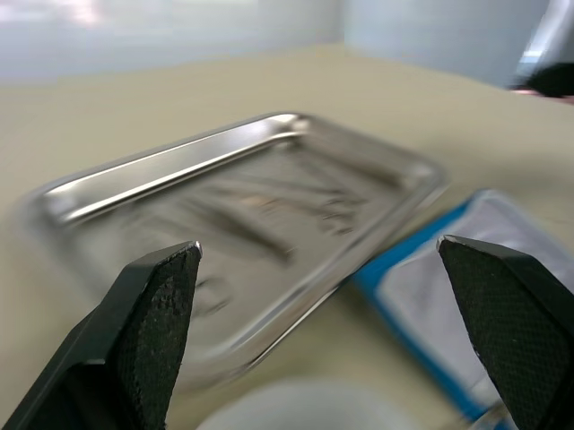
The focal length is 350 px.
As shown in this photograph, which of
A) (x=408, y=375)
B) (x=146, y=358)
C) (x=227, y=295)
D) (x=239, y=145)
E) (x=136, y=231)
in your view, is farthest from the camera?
(x=239, y=145)

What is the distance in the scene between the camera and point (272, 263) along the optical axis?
0.236 m

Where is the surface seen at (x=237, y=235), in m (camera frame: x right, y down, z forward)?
(-0.037, 0.016, 0.261)

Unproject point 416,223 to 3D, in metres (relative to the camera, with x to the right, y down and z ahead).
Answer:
(0.104, 0.008, 0.284)

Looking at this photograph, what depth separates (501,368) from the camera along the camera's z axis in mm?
74

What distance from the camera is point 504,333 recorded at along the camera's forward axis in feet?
0.240

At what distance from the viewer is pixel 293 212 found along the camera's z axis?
289mm

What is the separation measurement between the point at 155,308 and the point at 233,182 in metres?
0.257

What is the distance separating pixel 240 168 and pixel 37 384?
0.299 m

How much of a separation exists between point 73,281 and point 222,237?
0.320 ft

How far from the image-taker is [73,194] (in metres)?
0.253

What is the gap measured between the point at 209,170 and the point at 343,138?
0.148 metres

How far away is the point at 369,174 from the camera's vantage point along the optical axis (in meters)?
0.355

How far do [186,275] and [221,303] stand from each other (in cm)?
12.0

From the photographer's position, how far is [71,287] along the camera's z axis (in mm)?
185

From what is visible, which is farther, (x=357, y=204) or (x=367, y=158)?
(x=367, y=158)

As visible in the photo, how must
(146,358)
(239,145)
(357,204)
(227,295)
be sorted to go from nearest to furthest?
1. (146,358)
2. (227,295)
3. (357,204)
4. (239,145)

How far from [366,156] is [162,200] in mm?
206

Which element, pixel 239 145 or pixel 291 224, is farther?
pixel 239 145

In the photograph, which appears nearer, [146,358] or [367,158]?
[146,358]

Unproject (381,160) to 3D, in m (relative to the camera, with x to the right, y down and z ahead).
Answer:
(0.096, -0.053, 0.359)

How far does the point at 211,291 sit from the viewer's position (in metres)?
0.213

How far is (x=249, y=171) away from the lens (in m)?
0.343
